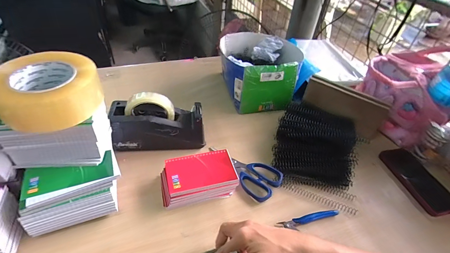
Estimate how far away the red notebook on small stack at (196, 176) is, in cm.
48.0
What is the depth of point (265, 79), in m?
0.65
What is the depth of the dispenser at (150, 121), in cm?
54.9
